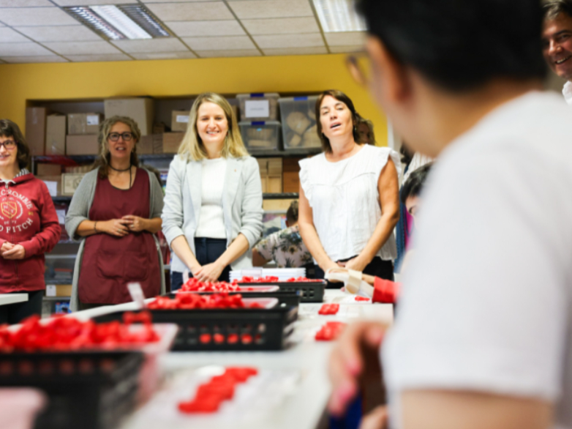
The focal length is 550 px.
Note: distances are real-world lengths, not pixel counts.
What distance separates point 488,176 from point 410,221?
7.78 ft

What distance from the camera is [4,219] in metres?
2.86

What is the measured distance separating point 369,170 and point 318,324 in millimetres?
1296

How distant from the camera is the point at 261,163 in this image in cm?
537

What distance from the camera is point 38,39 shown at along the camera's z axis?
513 cm

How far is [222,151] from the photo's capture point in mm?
2667

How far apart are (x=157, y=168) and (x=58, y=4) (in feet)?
6.11

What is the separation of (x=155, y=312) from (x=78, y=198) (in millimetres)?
2100

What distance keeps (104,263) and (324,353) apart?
6.94 ft

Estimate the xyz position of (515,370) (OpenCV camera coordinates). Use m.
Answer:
(0.15, 0.10, 0.36)

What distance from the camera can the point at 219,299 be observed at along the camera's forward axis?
1.22 m

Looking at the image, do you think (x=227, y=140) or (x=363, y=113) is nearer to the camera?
(x=227, y=140)

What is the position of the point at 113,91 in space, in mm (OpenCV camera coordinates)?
(-1829, -1309, 5833)

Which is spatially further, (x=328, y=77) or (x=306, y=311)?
(x=328, y=77)

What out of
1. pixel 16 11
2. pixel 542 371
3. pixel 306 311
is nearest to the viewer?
pixel 542 371

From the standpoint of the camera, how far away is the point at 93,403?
61 centimetres

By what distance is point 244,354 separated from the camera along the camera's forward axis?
3.32 ft

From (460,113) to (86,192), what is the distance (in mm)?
2808

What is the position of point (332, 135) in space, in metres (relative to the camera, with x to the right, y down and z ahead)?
(0.22, -0.38, 2.63)

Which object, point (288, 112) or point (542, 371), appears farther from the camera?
point (288, 112)

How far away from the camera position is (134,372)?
2.24 ft

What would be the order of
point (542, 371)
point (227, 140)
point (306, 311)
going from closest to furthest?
point (542, 371) → point (306, 311) → point (227, 140)

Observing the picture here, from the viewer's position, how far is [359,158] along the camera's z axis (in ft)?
8.51
